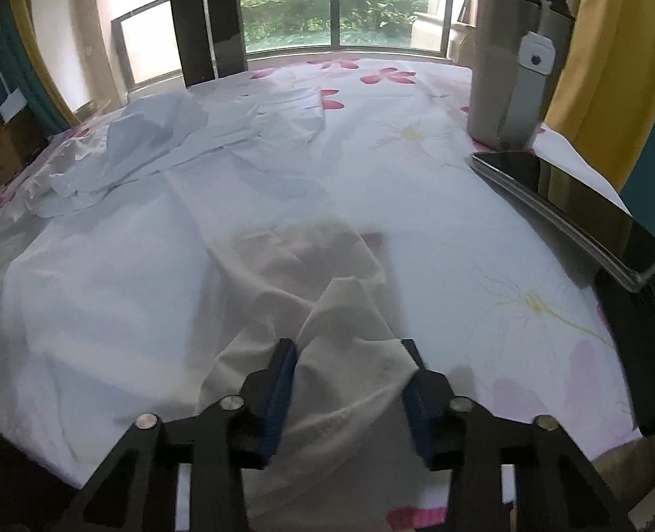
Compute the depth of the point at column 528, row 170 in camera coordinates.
0.176 m

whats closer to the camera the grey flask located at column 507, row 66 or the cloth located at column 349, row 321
The cloth

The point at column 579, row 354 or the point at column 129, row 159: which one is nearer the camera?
The point at column 579, row 354

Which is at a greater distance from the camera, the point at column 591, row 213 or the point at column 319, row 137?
The point at column 319, row 137

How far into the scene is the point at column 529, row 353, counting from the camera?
0.111 m

